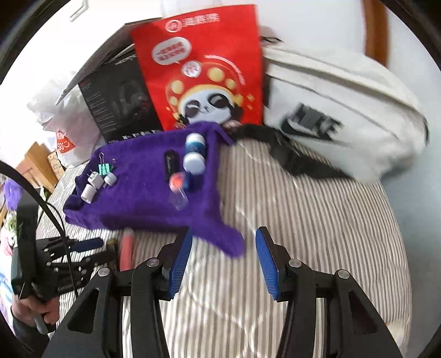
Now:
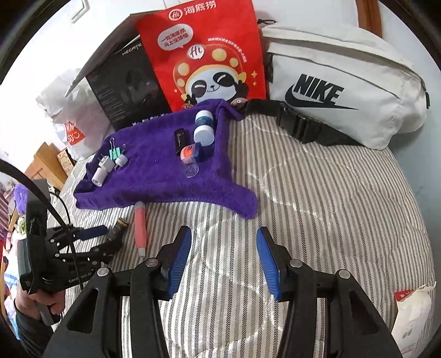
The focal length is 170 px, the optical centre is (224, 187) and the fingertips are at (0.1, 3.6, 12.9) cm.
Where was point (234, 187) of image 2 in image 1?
[221, 225]
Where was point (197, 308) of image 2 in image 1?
[185, 335]
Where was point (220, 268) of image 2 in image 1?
[206, 301]
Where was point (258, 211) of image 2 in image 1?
[244, 252]
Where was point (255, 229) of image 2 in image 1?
[240, 269]
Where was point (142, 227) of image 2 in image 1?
[132, 256]
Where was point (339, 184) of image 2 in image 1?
[326, 225]
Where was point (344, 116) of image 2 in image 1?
[338, 151]
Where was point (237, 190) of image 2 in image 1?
[224, 228]
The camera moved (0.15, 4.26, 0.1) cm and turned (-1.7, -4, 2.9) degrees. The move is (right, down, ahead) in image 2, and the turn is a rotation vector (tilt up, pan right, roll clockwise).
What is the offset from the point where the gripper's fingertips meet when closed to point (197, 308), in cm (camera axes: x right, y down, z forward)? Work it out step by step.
In image 1: (185, 335)
Lens distortion: too large to triangulate
Depth ≈ 14.6 cm
Right of the camera ≈ -2.8 cm
Down from the camera ≈ 13.0 cm
Offset = (right, down, depth) - fingertips = (-2.8, 13.0, 14.6) - (0.1, 3.6, 12.9) = (-2.9, 9.4, 1.7) cm
If I closed now, would that point be between the fingertips? no
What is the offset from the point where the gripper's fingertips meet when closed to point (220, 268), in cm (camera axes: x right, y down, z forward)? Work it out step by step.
In image 1: (206, 301)
Lens distortion: too large to triangulate
Depth ≈ 17.1 cm
Right of the camera ≈ -0.4 cm
Down from the camera ≈ 8.9 cm
Offset = (right, down, depth) - fingertips = (-0.4, 8.9, 17.1) - (0.1, 3.6, 12.9) = (-0.5, 5.3, 4.2) cm
If I closed now, would that point be between the fingertips? no
